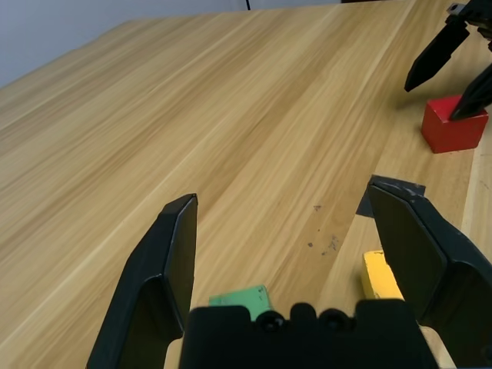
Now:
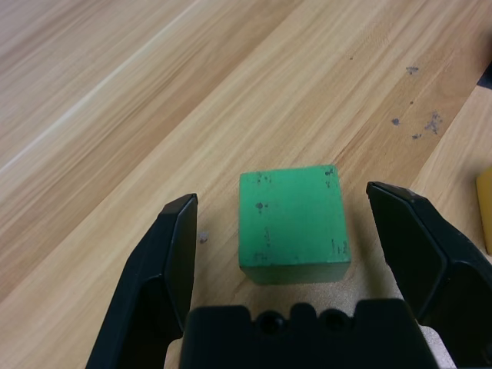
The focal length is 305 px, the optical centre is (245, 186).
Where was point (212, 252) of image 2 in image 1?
hidden
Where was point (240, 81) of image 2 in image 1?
[207, 227]
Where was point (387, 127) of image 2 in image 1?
[305, 250]
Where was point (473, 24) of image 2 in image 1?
[349, 174]
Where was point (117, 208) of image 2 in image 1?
hidden
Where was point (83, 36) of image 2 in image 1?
[92, 203]
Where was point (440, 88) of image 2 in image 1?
[334, 218]
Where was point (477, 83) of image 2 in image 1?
[356, 212]
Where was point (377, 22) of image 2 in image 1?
[293, 177]
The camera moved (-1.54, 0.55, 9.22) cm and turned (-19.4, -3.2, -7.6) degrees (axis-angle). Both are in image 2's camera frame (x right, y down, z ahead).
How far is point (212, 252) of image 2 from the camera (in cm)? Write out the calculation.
Match in image 1: hidden, so can't triangulate
Depth by eye ≈ 15.4 cm
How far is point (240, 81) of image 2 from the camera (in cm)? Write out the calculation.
Match in image 1: (207, 227)
Lens distortion: small
Corrected for the turn = (207, 227) rotated by (19.4, 3.2, 7.6) degrees = (226, 119)
Disparity in y = 119 - 81 = 38 px
Pixels from centre = 119 - 186 = -67 px
Depth = (focal length · move down - pixels from centre · move ahead) / disparity = (305 · 0.55 - (-67) · 9.22) / 38 = (167.75 - (-617.74)) / 38 = 785.49 / 38 = 20.7 cm
